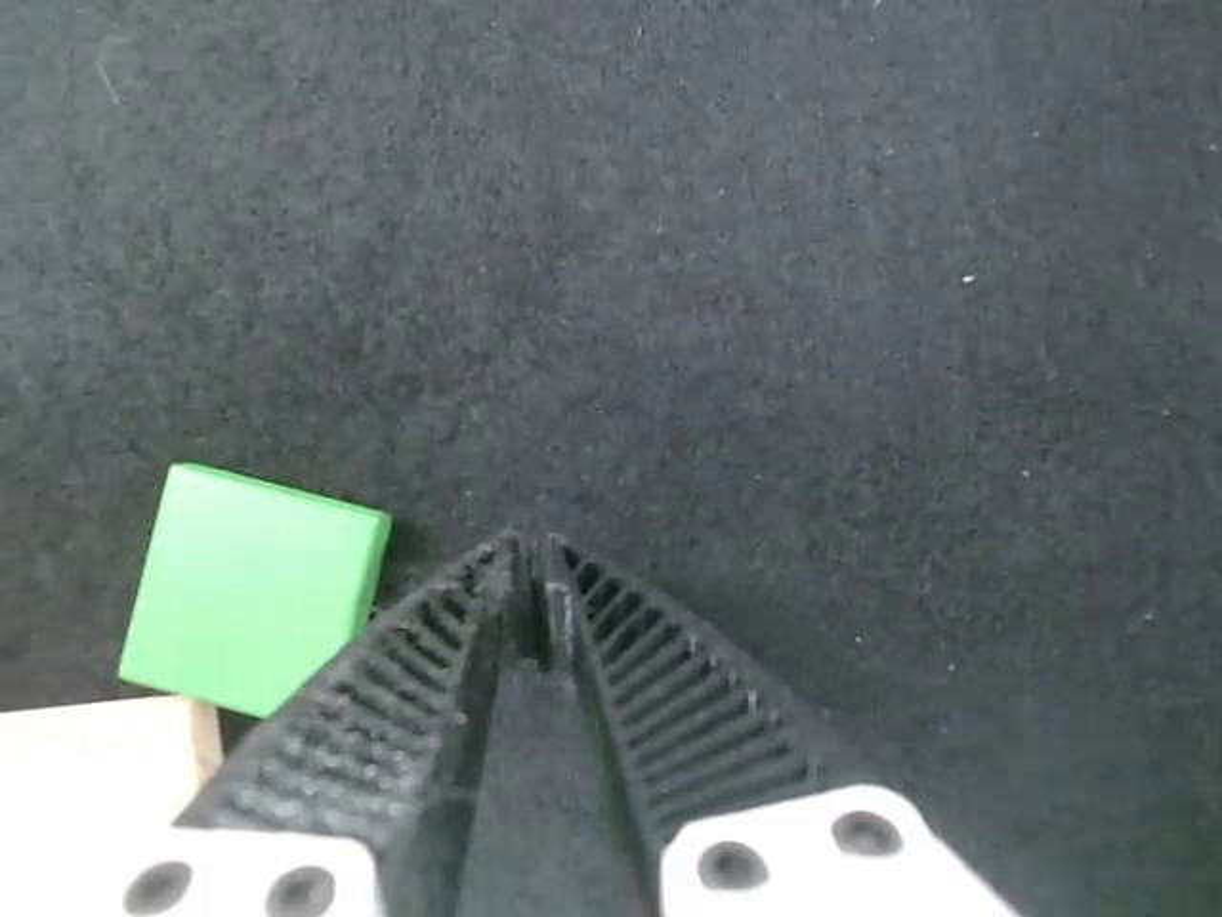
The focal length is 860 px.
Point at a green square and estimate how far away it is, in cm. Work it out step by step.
Position in the image: (260, 572)
Edge pixels: (225, 708), (282, 488)
Size in the image = √((282 - 225)² + (708 - 488)²) = 227 px
True size ≈ 3.6 cm
Depth = focal length × true size / size in the image = 860 × 3.6 / 227 = 13.6 cm
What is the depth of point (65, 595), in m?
0.15
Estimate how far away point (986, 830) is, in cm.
13.6
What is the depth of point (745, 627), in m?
0.14
